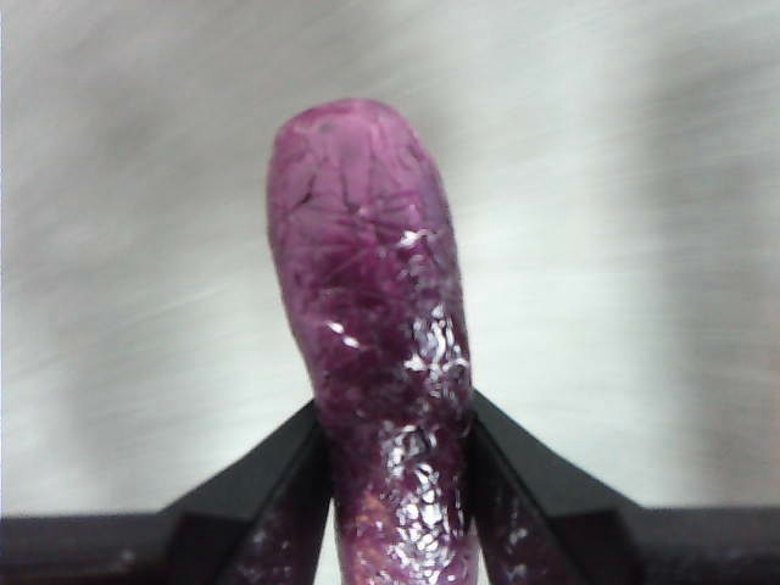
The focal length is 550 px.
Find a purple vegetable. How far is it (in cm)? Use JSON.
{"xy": [358, 212], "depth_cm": 8.8}
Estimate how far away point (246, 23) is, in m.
0.192
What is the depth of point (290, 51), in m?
0.197
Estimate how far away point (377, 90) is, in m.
0.207
